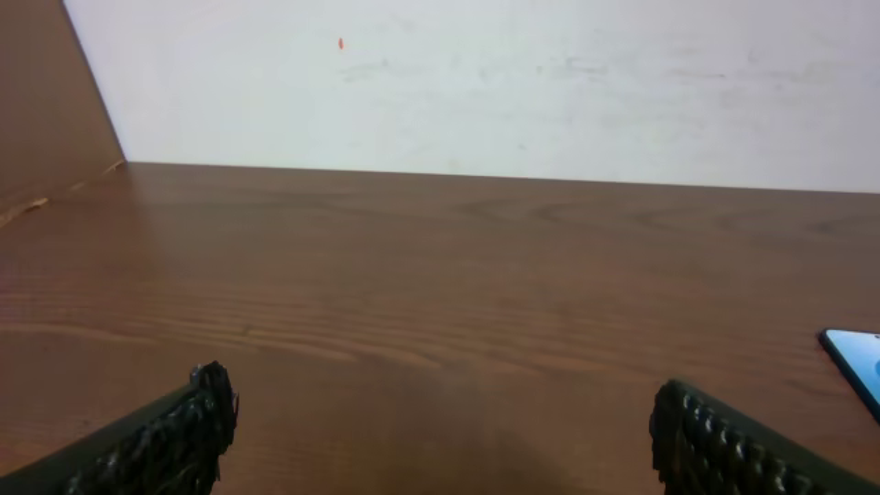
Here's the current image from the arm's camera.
<question>Where is the phone at pixel <850, 345> left-right relative to the gripper fingers, and how far?
A) 29.8 centimeters to the left B) 29.8 centimeters to the right</question>
<answer>B</answer>
<question>How far is it, along the gripper's heading, from the fingertips to the phone at pixel <850, 345>?
A) 18.9 centimeters B) 28.0 centimeters</question>
<answer>A</answer>
